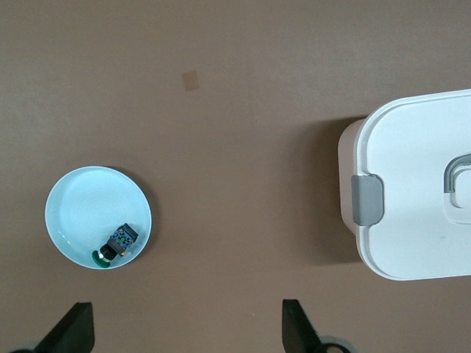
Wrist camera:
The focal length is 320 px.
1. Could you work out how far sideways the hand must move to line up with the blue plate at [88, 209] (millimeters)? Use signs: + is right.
-206
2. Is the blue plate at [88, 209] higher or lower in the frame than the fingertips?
higher
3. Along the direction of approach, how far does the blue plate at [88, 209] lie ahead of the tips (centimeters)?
39.9
